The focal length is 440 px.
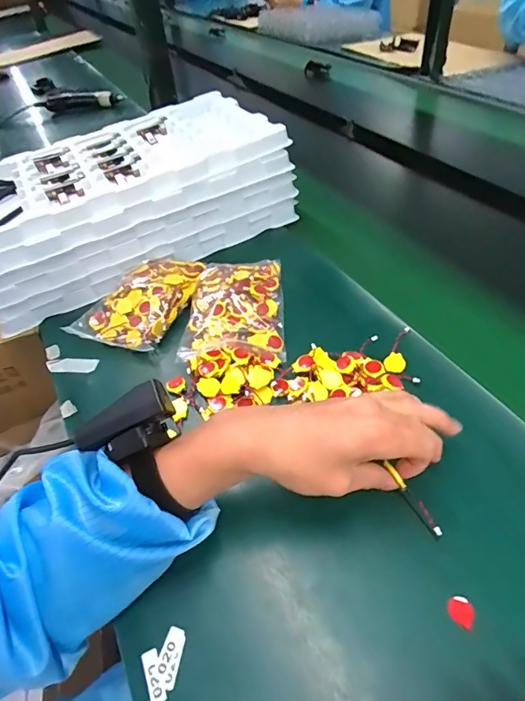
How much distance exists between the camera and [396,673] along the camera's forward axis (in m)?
0.28

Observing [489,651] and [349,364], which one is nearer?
[489,651]

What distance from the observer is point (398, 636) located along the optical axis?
0.954 feet

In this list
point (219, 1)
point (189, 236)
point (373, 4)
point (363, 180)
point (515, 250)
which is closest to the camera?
point (189, 236)

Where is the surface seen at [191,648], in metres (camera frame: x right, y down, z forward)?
(-0.048, 0.201, 0.298)

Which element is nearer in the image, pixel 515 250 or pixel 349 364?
pixel 349 364

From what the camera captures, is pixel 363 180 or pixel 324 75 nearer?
pixel 363 180

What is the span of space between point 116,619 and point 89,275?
398mm

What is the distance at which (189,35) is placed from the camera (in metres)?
1.93

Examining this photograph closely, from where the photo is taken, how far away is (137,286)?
1.767 ft

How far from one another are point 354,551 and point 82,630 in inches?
7.91

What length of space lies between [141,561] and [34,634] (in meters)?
0.09

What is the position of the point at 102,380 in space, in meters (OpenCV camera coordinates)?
(-0.177, 0.033, 0.489)

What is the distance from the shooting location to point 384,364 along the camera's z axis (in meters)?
0.44

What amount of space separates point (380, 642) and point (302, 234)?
52.0cm

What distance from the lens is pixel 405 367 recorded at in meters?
0.44

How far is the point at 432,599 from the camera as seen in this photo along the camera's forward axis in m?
0.30

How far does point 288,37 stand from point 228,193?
49.18 inches

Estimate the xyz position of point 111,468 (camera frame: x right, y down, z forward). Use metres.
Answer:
(-0.105, 0.082, 0.308)

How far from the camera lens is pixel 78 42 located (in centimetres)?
192.8

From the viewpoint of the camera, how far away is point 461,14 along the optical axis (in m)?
2.03

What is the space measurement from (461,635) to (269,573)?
0.13 metres

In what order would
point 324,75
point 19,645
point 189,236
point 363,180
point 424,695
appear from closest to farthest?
point 424,695 → point 19,645 → point 189,236 → point 363,180 → point 324,75
